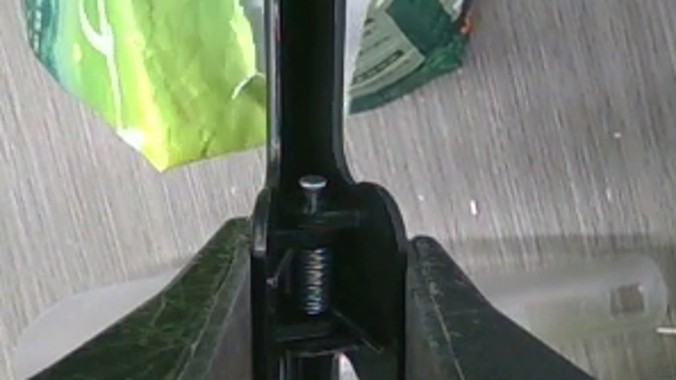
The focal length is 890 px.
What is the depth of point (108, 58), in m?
0.174
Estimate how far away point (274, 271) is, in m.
0.135
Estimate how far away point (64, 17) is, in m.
0.201
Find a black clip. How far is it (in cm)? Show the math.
Position in the image: (303, 62)
Edges: (256, 212), (399, 212)
Size in the image = 399 - 256 = 143 px
Physical size ≈ 2.2 cm
Distance from the camera = focal length × physical size / size in the image = 890 × 2.2 / 143 = 13.7 cm
